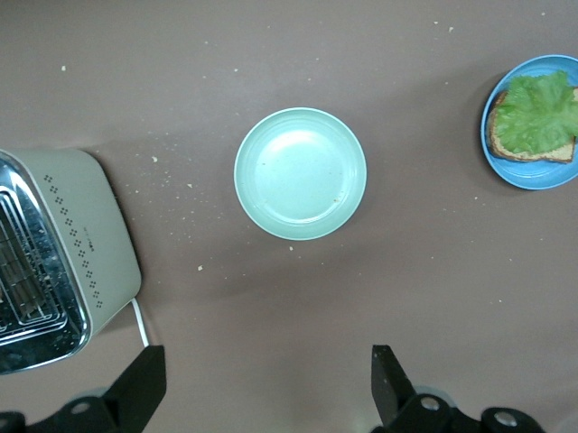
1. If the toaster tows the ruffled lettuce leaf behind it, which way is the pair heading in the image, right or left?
left
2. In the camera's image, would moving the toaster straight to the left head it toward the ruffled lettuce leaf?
no
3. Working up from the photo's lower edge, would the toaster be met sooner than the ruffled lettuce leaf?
yes
